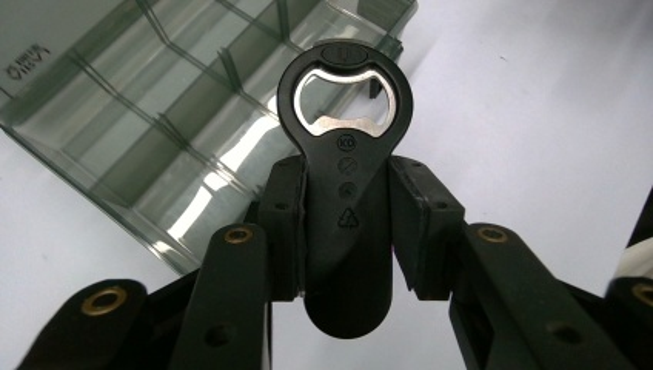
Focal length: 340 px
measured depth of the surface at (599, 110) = 22.5 centimeters
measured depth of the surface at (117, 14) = 18.4 centimeters
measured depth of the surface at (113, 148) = 20.1 centimeters
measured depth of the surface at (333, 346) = 17.7 centimeters
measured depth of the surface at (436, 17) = 23.9 centimeters
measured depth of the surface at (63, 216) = 19.0 centimeters
